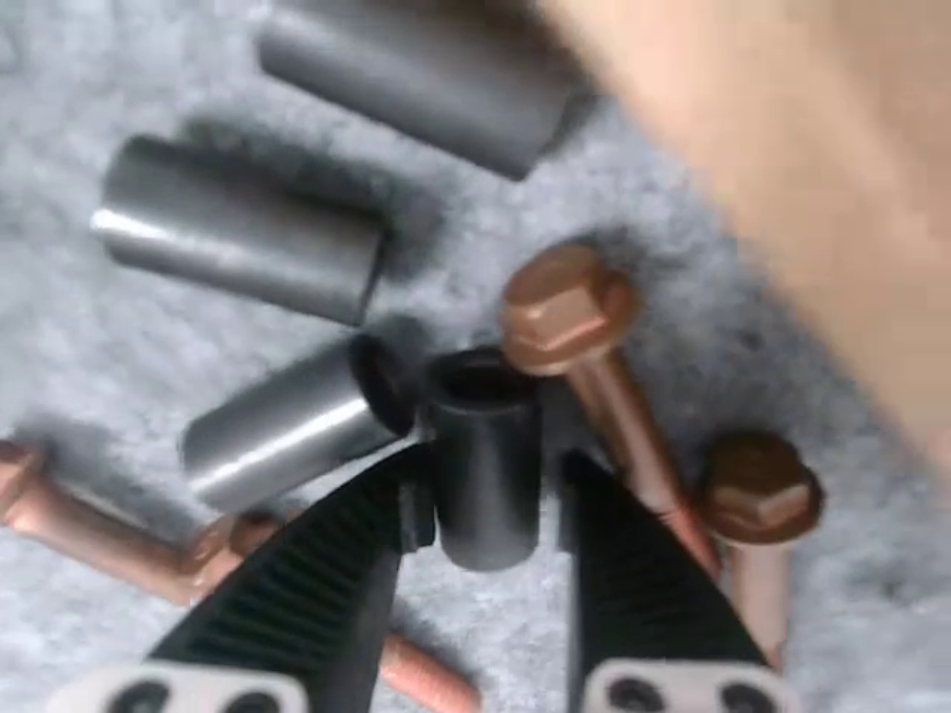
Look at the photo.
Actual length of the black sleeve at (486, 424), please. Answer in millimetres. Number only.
37

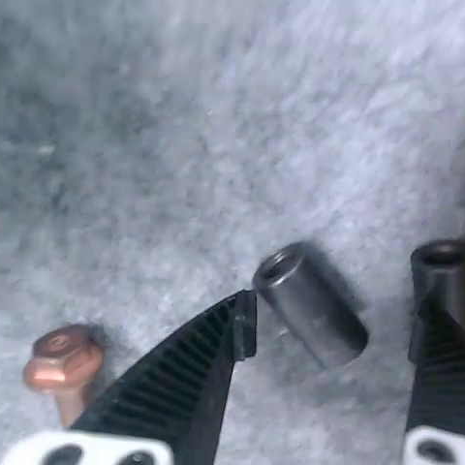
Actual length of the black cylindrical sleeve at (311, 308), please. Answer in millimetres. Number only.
37

